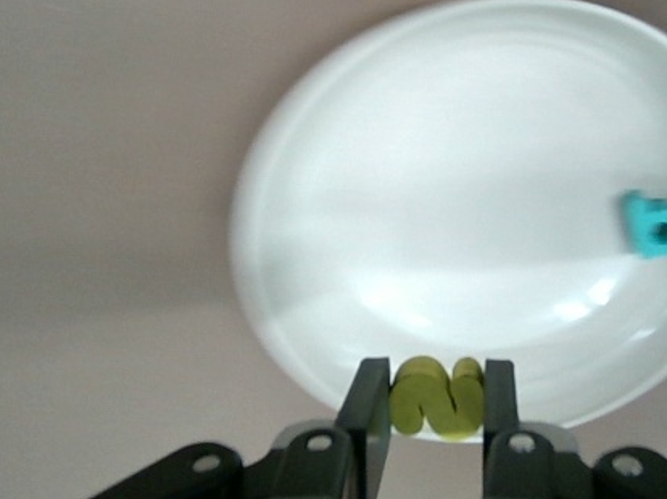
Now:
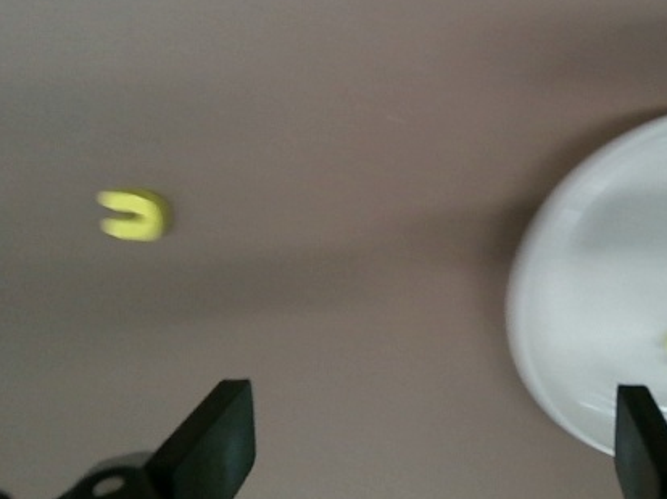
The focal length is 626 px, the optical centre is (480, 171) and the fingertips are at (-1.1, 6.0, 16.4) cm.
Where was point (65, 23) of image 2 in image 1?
out of view
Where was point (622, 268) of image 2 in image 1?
[395, 211]
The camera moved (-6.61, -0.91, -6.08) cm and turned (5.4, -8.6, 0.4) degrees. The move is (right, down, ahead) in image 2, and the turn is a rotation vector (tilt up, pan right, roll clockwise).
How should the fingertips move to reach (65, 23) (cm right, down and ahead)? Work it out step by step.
Same point in image 1: out of view, so can't triangulate
Depth ≈ 27.2 cm
Right of the camera ≈ -18.3 cm
Down from the camera ≈ -6.5 cm
Offset = (right, down, depth) - fingertips = (-18.3, -6.5, 27.2) - (-1.1, 6.0, 16.4) = (-17.2, -12.5, 10.8) cm
If I closed now, would that point be between the fingertips? no
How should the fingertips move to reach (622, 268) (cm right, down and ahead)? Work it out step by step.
Same point in image 1: (395, 211)
Lens distortion: small
Without the rotation = (395, 211) rotated by (-5.4, 8.6, -0.4) degrees = (490, 271)
Disparity in x = 490 - 622 = -132 px
Pixels from centre = 490 - 480 = 10 px
Depth = (focal length * move right - pixels from centre * move ahead) / disparity = (626 * (-6.61) - 10 * (-6.08)) / (-132) = (-4137.86 - (-60.8)) / (-132) = -4077.06 / (-132) = 30.9 cm
Right of the camera = (x - centre x) * depth / focal length = (622 - 480) * 30.9 / 626 = 7.0 cm
Down from the camera = (y - centre y) * depth / focal length = (268 - 171) * 30.9 / 626 = 4.8 cm
Offset = (right, down, depth) - fingertips = (7.0, 4.8, 30.9) - (-1.1, 6.0, 16.4) = (8.1, -1.2, 14.5) cm
If I closed now, would that point be between the fingertips? no
